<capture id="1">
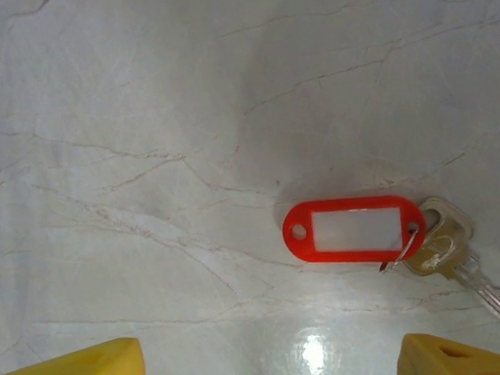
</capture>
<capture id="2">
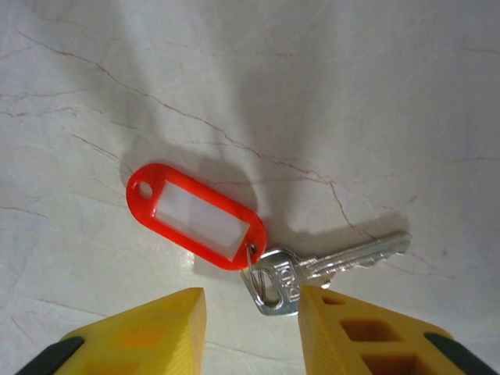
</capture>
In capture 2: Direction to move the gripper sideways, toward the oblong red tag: left.
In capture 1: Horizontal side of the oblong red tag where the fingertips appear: left
